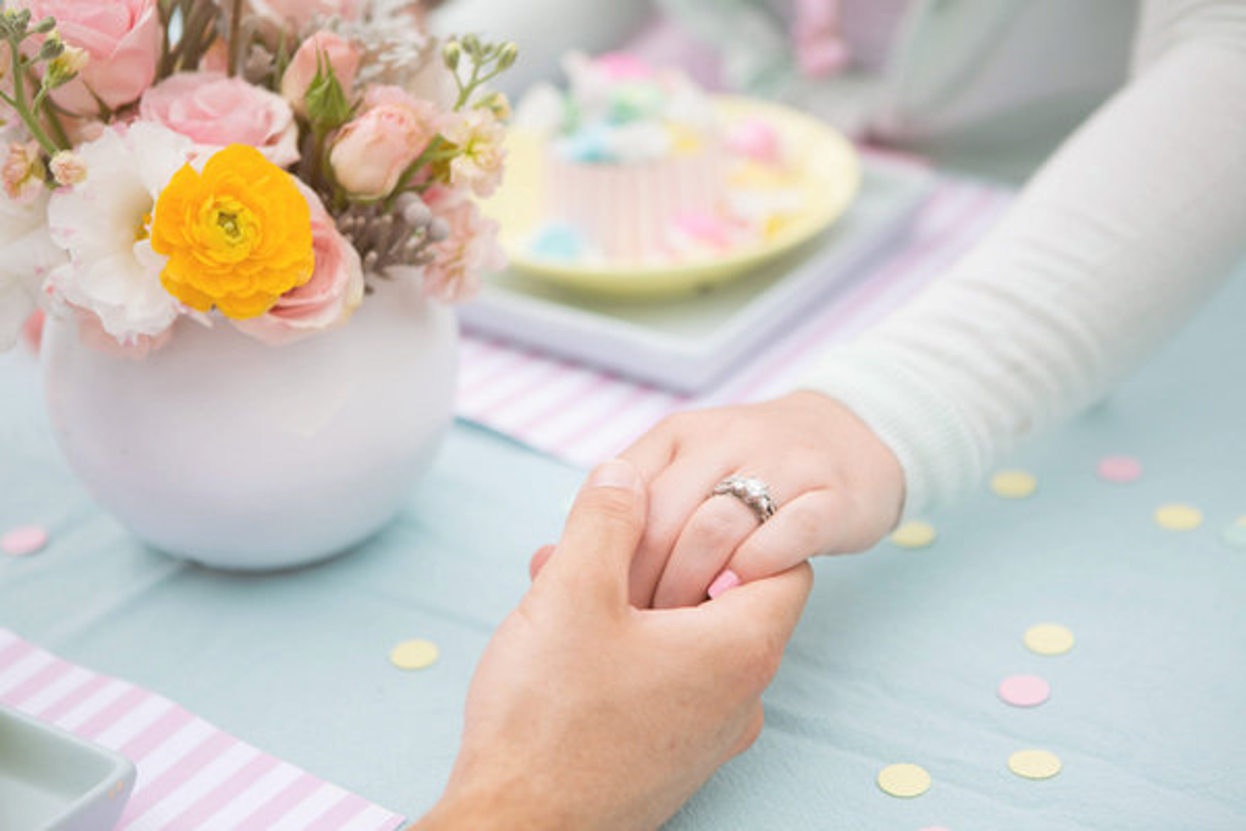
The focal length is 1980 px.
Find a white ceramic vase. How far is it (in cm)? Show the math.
Location: (258, 431)
Opposite edges: (67, 456), (449, 406)
Span in pixels = √((449 - 67)² + (456 - 406)²) = 385 px
Physical span ≈ 14.9 cm
Distance = focal length · physical span / span in pixels = 1980 · 14.9 / 385 = 76.6 cm
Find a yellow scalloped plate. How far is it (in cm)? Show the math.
Location: (688, 275)
Opposite edges: (505, 242), (858, 179)
Span in pixels = √((858 - 505)² + (242 - 179)²) = 359 px
Physical span ≈ 19.2 cm
Distance = focal length · physical span / span in pixels = 1980 · 19.2 / 359 = 105.9 cm
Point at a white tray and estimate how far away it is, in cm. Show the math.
Location: (709, 314)
Opposite edges: (472, 331), (929, 194)
Span in pixels = √((929 - 472)² + (331 - 194)²) = 477 px
Physical span ≈ 23.8 cm
Distance = focal length · physical span / span in pixels = 1980 · 23.8 / 477 = 98.8 cm
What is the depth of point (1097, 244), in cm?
83.1
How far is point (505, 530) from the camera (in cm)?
85.1
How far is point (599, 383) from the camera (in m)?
0.97
